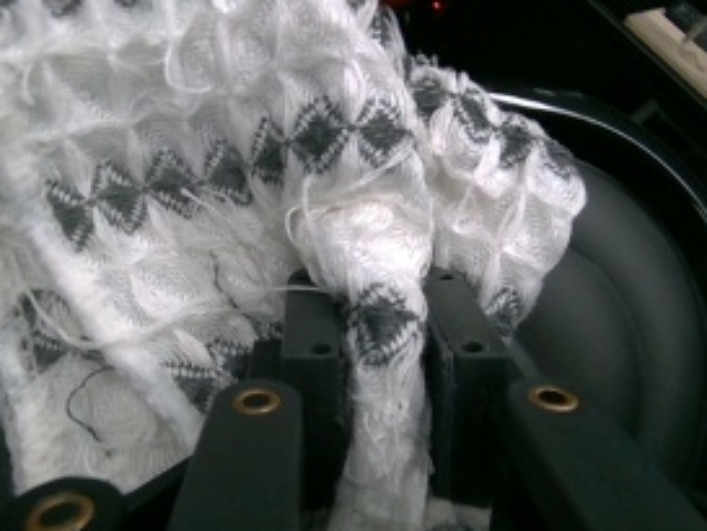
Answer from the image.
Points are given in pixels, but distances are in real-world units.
how far away is the spot at pixel (314, 340) from the spot at pixel (653, 89) 1.01 m
Camera distance of the spot at pixel (653, 89)? 0.93 m
Is the spot at pixel (314, 340) nearer to the camera than the spot at pixel (177, 211), or the other way round? the spot at pixel (314, 340)
i need the depth for the spot at pixel (275, 99) 0.11 m
Camera-to-spot at pixel (91, 301) range? 0.10 m
What is the distance between the spot at pixel (138, 350) and the spot at pixel (275, 99), measured point to point? 0.05 m
Give the depth of the spot at pixel (63, 389) relative to the camera. 0.11 m
